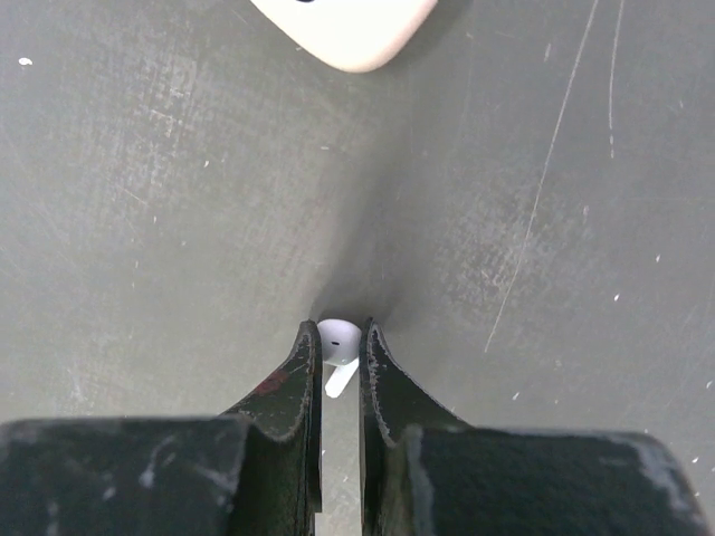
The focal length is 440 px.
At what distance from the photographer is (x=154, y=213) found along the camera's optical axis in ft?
0.484

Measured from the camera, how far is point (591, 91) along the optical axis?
0.399ft

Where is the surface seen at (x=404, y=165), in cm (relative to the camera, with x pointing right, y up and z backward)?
(1.5, 3.2, -13.4)

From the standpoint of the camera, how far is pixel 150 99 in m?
0.135

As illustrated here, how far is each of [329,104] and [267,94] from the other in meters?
0.019

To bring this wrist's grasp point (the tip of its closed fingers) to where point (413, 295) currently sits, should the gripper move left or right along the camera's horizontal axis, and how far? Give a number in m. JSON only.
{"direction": "right", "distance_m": 0.023}

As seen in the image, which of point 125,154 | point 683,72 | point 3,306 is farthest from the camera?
point 3,306

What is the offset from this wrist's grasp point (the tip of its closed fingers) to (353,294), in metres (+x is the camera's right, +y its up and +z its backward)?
(0.002, 0.012, -0.001)

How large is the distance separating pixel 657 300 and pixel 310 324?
11.2cm

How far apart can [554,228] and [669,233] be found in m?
0.034

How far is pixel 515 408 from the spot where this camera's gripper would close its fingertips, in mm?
69

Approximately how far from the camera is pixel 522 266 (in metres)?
0.141

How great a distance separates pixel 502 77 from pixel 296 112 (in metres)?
0.060

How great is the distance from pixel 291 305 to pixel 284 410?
78 mm

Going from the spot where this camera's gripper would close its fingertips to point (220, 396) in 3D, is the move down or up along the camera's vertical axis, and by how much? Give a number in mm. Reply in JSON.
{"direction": "down", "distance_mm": 29}

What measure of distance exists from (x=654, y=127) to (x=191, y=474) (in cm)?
14.4

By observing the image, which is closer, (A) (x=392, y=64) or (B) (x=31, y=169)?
(A) (x=392, y=64)

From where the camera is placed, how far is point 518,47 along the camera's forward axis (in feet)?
0.393

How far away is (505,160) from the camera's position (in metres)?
0.130

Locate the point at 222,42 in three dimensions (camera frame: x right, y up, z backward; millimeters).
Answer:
(-39, 67, -127)

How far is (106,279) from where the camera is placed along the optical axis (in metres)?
0.158

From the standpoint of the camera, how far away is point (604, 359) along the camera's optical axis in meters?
0.149

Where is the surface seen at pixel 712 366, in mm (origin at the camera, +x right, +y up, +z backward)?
(119, -32, -146)

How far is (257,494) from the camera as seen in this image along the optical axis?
0.031m

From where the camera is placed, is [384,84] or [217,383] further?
[217,383]

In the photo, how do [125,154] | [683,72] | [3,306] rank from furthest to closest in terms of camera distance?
[3,306] > [125,154] > [683,72]
